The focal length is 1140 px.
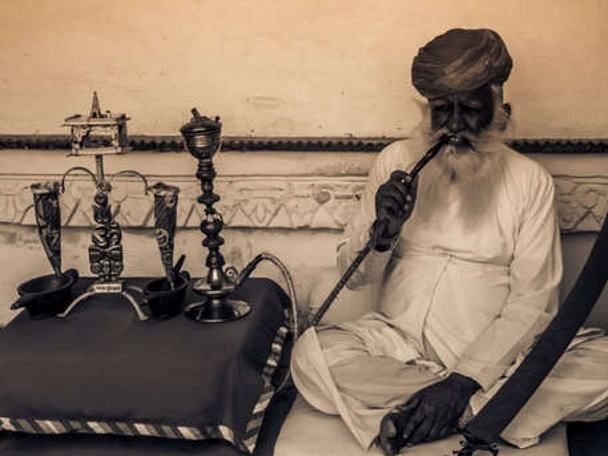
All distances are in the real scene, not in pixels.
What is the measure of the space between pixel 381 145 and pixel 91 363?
157 centimetres

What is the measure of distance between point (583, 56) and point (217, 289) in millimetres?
1822

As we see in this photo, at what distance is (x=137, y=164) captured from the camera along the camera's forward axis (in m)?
5.04

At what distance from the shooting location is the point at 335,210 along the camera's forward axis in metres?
4.96

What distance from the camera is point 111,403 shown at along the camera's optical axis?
13.4ft

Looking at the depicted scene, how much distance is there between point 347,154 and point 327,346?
3.32 ft

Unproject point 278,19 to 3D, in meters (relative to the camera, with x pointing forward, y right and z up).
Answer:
(4.87, -0.11, 0.89)

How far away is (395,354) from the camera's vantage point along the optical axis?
167 inches

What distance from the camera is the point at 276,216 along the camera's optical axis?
5.00m

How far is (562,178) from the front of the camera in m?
4.83

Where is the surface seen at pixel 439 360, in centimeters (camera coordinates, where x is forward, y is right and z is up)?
(424, 50, -49)

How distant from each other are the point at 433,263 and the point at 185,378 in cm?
104

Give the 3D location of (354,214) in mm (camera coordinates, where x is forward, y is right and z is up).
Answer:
(4794, 212, 56)

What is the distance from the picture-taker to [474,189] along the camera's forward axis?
4308 millimetres

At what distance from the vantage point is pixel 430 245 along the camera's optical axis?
4.37 meters

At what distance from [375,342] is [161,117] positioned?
57.9 inches

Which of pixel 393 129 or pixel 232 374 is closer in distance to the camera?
pixel 232 374

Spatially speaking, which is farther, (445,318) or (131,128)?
(131,128)

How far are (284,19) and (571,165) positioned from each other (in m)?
1.36

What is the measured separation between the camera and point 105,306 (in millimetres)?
4404

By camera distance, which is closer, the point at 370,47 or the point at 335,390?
the point at 335,390
